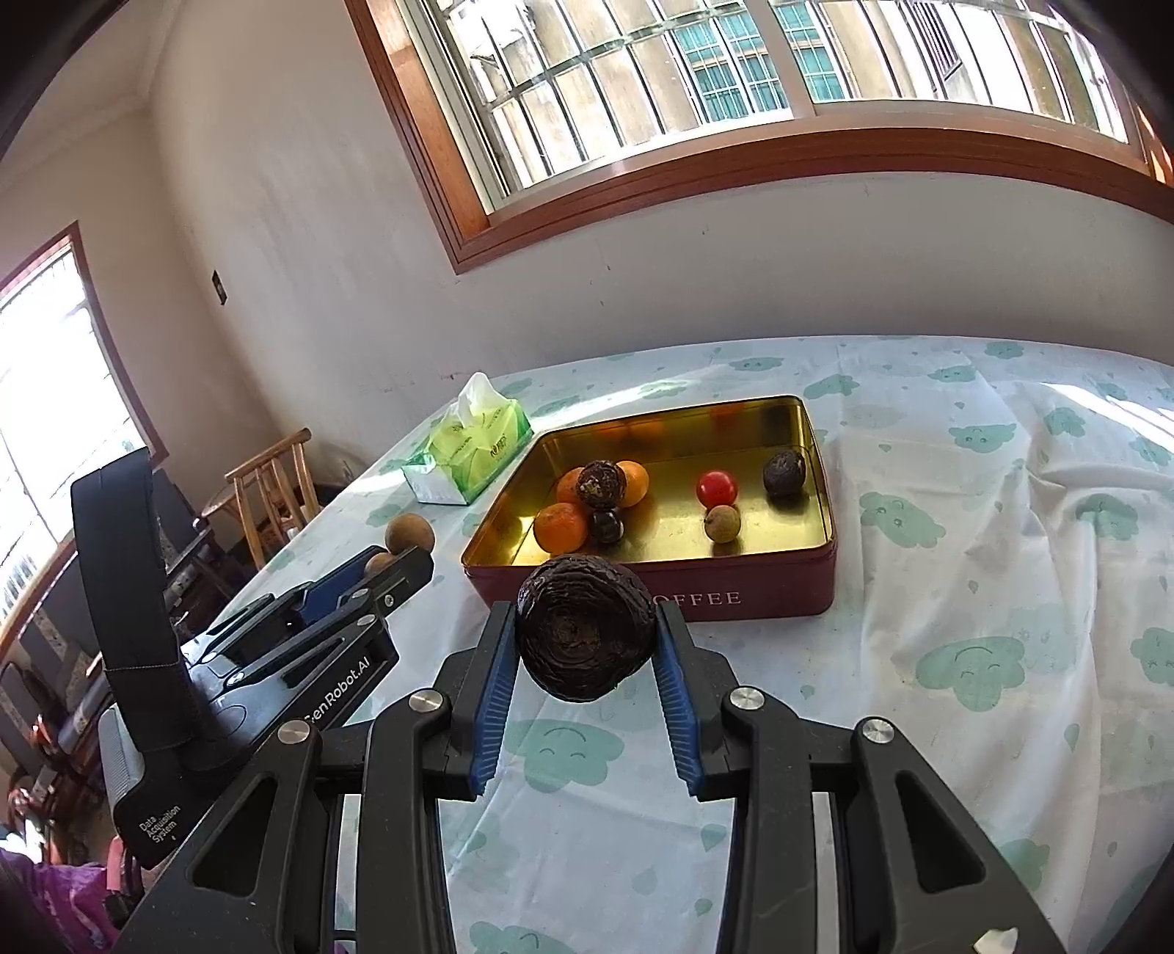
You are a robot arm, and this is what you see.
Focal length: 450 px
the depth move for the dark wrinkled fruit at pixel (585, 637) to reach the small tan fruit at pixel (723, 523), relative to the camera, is farther
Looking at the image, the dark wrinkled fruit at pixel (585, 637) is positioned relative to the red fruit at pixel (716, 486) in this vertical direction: down.
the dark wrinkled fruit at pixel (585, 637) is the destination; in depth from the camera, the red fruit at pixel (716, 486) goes closer
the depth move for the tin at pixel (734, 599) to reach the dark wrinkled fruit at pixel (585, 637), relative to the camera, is closer
